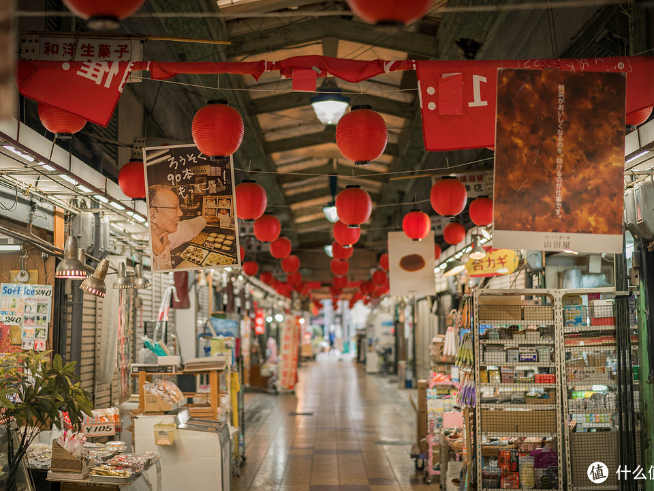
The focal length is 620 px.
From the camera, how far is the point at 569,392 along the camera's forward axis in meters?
6.66

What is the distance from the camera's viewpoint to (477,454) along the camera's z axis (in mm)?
6597

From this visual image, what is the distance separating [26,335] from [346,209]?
4157 mm

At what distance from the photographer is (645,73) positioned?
4.60 meters

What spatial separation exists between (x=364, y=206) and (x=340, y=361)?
41.9 meters

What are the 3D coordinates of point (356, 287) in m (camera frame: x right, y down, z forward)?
(1.68, 2.37, 35.23)

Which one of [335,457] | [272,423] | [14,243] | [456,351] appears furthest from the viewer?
[272,423]

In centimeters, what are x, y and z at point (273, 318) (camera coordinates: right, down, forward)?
(-311, 426, 3626)

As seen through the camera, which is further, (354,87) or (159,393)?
(354,87)

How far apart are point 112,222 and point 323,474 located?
16.2ft

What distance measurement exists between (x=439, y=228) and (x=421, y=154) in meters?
1.53

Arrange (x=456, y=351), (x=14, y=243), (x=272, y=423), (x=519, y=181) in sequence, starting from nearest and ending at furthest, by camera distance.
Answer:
(x=519, y=181), (x=14, y=243), (x=456, y=351), (x=272, y=423)

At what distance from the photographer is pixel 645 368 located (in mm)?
6398

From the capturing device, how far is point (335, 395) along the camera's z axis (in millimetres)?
21326

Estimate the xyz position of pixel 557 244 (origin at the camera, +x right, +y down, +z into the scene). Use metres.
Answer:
(1.56, -0.01, 4.18)

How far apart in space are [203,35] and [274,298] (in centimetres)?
2610

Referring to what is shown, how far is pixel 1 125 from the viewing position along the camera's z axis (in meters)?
4.58

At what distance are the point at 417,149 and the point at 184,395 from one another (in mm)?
6659

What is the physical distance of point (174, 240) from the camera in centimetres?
609

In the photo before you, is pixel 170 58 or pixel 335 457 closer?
pixel 170 58

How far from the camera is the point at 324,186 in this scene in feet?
61.0

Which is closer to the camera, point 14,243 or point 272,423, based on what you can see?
point 14,243

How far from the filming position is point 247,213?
716 cm
